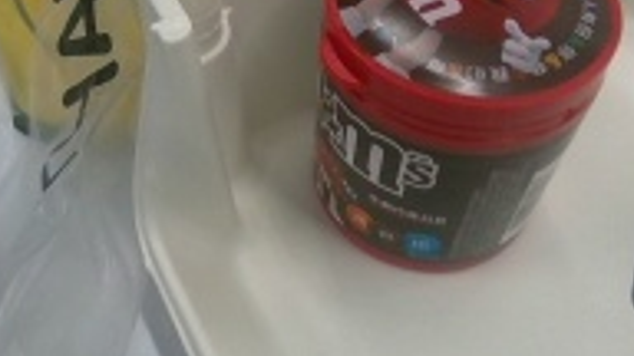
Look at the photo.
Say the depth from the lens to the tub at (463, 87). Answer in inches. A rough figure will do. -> Looks like 6in.
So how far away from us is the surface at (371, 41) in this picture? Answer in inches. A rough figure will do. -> That's 6in.
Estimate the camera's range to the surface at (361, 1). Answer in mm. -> It's about 156mm away.
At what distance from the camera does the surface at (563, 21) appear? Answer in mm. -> The camera is 154mm from the surface at (563, 21).
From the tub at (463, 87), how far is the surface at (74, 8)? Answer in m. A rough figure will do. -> Roughly 0.12m in a straight line.
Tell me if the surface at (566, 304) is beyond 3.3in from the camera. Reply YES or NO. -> YES.
